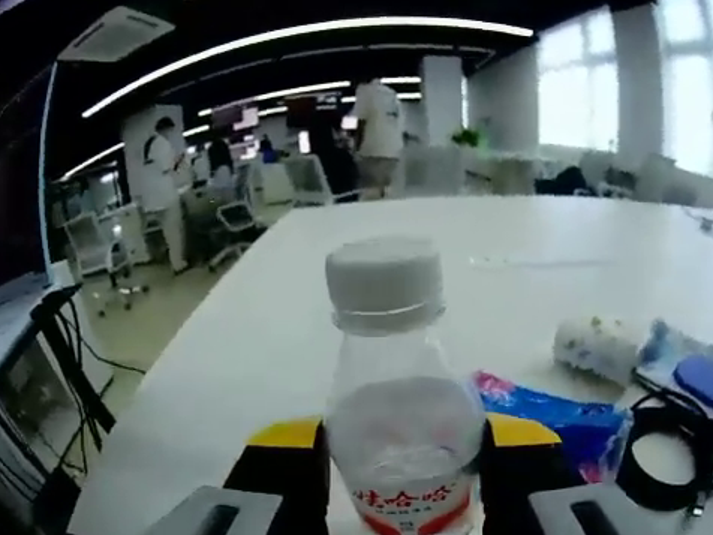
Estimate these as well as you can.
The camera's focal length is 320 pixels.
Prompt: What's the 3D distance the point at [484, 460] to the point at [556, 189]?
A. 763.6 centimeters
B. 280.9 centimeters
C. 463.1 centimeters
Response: B

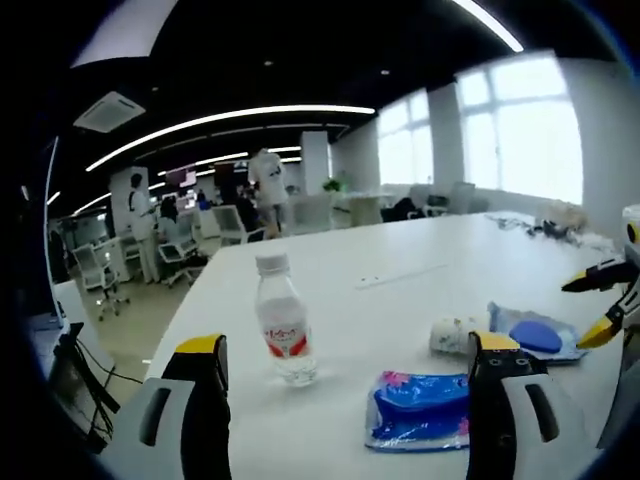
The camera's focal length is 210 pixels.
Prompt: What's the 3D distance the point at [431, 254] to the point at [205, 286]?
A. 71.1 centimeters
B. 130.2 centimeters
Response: A

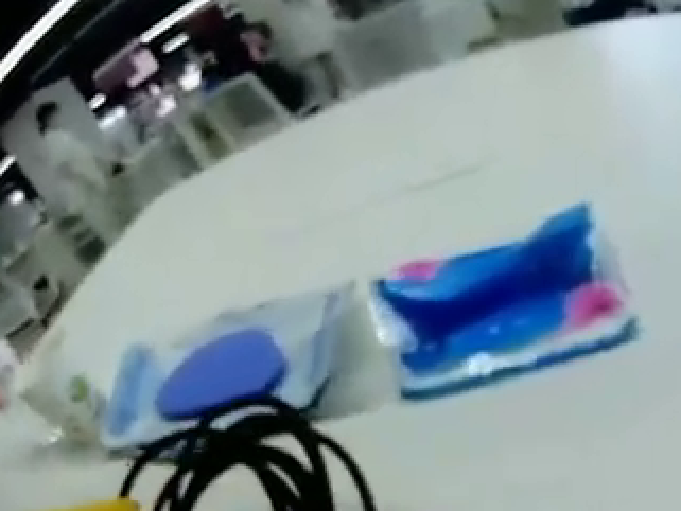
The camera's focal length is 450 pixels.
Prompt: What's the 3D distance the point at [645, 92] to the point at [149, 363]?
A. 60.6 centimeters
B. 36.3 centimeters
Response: A

